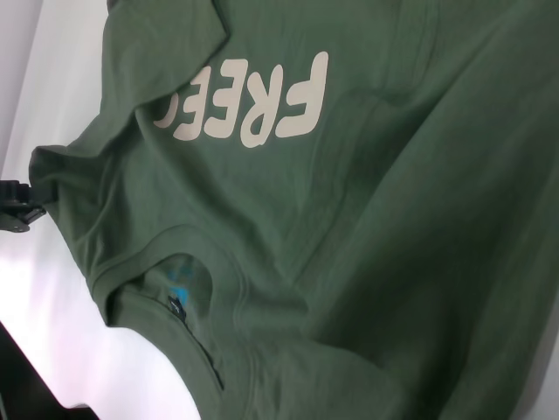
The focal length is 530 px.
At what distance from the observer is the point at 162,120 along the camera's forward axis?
0.412 metres

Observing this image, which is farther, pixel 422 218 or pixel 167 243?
pixel 167 243

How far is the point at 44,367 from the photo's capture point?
527 millimetres

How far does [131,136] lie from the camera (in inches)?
16.83

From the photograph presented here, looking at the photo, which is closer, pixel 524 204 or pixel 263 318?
pixel 524 204

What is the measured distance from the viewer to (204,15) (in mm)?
388

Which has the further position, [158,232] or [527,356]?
[158,232]

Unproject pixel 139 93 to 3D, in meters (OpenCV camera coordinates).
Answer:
(-0.113, -0.093, 0.414)

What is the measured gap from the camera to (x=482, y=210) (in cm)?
20.1

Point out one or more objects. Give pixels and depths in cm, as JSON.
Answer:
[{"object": "shirt", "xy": [349, 263], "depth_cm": 22.9}]

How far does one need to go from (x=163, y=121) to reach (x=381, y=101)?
0.728 ft

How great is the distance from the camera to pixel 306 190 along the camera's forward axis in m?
0.277

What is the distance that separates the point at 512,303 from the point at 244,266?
0.152 metres

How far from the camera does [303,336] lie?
0.252 metres

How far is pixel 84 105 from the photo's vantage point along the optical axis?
582mm

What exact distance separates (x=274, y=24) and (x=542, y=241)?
214 millimetres

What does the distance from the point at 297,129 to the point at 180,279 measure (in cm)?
13.2

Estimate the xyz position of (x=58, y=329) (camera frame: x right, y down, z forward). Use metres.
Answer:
(-0.221, 0.114, 0.520)
